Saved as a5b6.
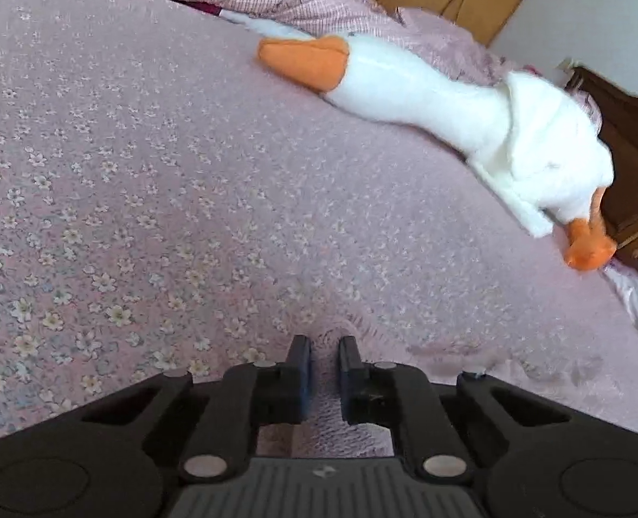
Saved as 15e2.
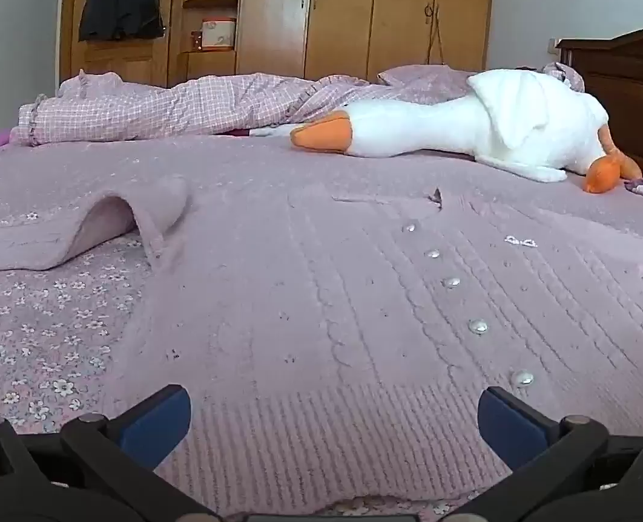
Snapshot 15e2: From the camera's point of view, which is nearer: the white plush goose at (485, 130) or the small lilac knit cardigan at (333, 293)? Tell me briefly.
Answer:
The small lilac knit cardigan, I think.
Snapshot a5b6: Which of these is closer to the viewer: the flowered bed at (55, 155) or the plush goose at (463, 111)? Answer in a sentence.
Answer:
The flowered bed is the nearer one.
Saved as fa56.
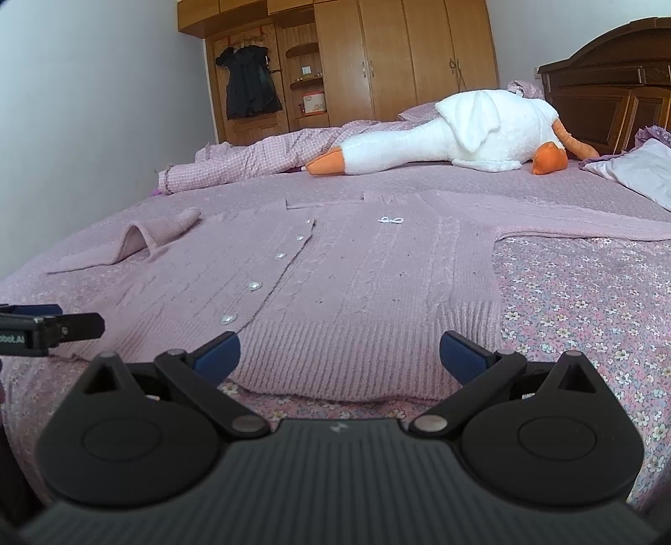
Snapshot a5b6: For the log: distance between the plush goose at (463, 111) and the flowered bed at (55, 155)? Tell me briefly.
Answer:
Around 61.0 cm, point to point.
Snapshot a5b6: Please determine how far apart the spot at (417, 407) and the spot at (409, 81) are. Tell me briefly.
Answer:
Around 57.2 cm, point to point.
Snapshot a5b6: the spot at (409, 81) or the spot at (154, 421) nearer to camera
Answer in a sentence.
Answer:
I'd say the spot at (154, 421).
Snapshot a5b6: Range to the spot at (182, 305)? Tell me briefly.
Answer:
21.1 cm or so.
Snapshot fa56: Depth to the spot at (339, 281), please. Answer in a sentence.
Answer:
The depth is 29.4 cm.
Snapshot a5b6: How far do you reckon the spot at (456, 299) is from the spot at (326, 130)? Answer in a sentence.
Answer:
My estimate is 26.3 cm.
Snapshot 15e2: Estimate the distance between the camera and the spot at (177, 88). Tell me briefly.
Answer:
About 100.4 cm from the camera.
